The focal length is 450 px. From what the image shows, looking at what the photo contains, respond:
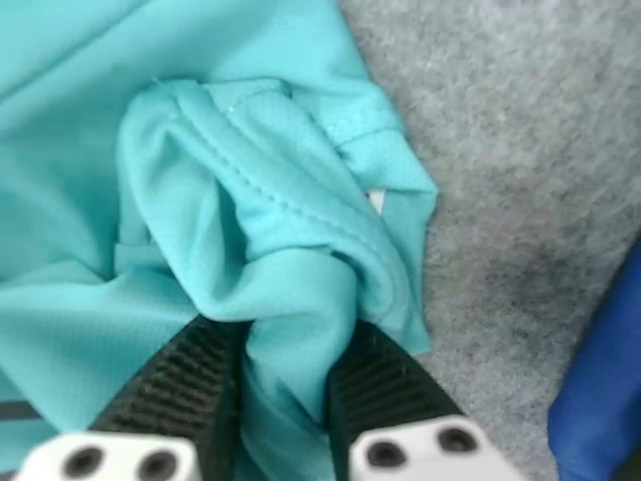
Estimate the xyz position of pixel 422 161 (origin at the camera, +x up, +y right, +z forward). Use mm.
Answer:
(17, 24, 103)

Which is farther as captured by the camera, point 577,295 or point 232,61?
point 577,295

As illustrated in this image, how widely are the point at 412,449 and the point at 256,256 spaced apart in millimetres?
50

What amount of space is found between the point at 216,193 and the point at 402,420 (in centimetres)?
6.0

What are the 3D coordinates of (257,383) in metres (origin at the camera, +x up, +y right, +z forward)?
(-0.033, -0.013, 0.102)

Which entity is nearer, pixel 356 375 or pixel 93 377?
pixel 356 375

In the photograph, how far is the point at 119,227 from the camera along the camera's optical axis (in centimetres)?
11.4

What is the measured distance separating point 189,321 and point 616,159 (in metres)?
0.106

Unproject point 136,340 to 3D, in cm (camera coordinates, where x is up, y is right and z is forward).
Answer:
(-2.7, -4.6, 11.7)

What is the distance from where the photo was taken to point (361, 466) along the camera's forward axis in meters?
0.072

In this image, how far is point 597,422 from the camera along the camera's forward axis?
10.8cm

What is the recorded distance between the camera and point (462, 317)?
4.76 inches

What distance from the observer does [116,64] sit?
94 millimetres

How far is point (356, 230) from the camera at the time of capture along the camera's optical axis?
97 millimetres

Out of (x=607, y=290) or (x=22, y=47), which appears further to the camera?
(x=607, y=290)

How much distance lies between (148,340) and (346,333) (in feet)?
0.172

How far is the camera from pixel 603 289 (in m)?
0.115

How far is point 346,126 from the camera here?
97 mm

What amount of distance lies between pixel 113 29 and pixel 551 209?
0.337 feet

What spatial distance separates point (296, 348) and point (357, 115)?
51 mm

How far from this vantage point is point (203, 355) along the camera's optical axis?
0.099m
